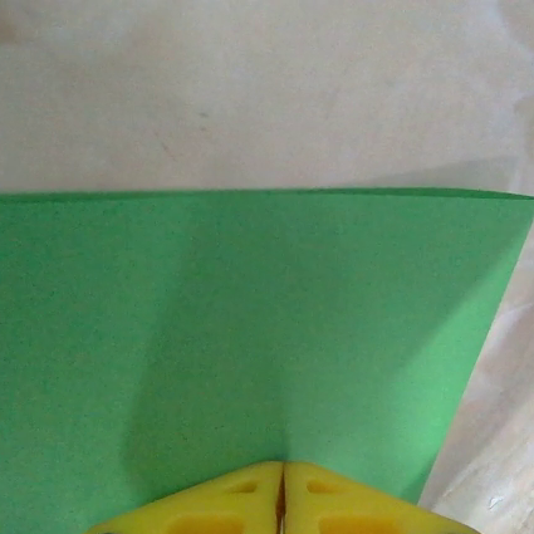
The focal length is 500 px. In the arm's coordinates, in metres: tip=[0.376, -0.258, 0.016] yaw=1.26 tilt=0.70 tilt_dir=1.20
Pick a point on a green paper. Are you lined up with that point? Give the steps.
Green paper: pixel (163, 342)
Spot straight below the gripper: (277, 482)
Offset right in the picture ≈ -0.020 m
Offset up in the picture ≈ 0.040 m
Picture right, in the arm's axes = (cos(yaw), sin(yaw)) = (cos(1.26), sin(1.26)) = (0.306, 0.952)
Picture up, in the arm's axes = (-sin(yaw), cos(yaw)) = (-0.952, 0.306)
Move = offset right * picture right + offset up * picture up = -0.020 * (0.306, 0.952) + 0.040 * (-0.952, 0.306) = (-0.044, -0.007) m
Goal = tip + move = (0.376, -0.258) + (-0.044, -0.007) = (0.332, -0.265) m
Distance to move = sqrt((-0.044)^2 + (-0.007)^2) = 0.045 m
Lined up (within 0.02 m)? 0.045 >= 0.02, so no
